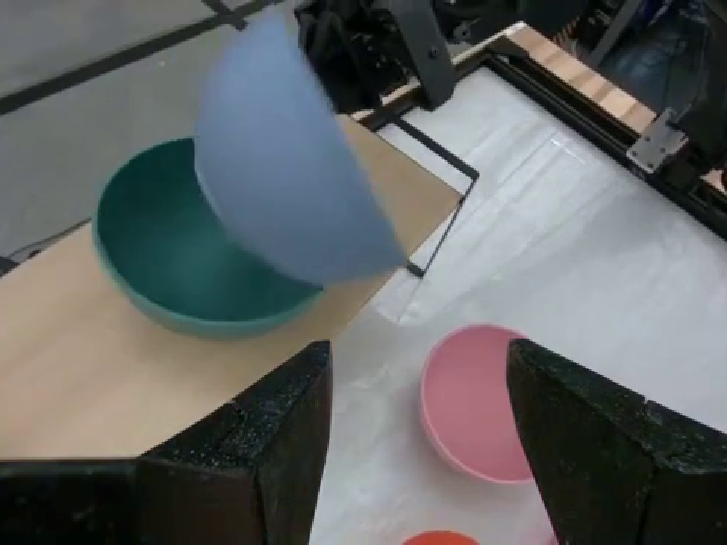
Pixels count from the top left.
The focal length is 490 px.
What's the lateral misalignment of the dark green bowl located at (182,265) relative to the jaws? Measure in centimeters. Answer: 14.2 left
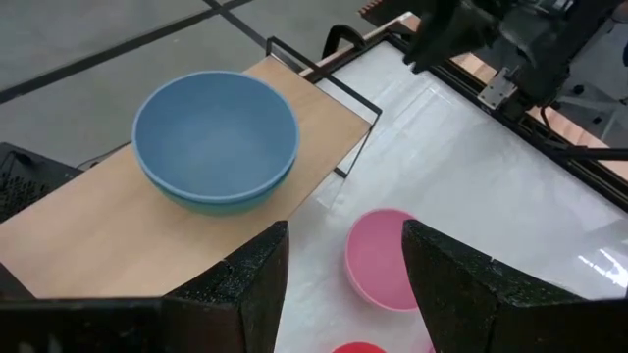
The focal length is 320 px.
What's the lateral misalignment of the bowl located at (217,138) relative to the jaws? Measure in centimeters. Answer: 11.4 left
